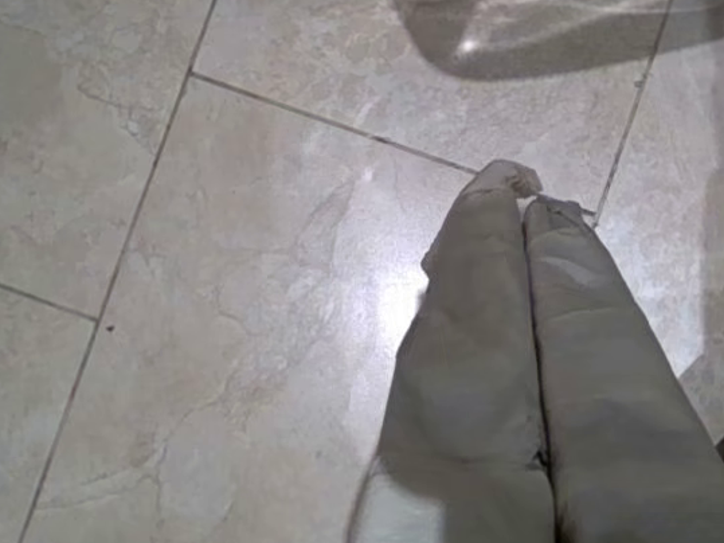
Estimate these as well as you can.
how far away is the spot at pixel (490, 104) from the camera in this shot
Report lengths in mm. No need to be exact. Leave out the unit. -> 658
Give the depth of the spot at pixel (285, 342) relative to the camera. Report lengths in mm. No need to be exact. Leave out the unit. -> 668
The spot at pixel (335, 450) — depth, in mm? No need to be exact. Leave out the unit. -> 663
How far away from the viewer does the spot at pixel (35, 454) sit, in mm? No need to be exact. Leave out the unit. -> 683
